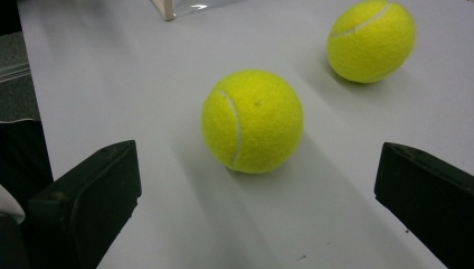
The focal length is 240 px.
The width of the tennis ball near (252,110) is 6.0 centimeters.
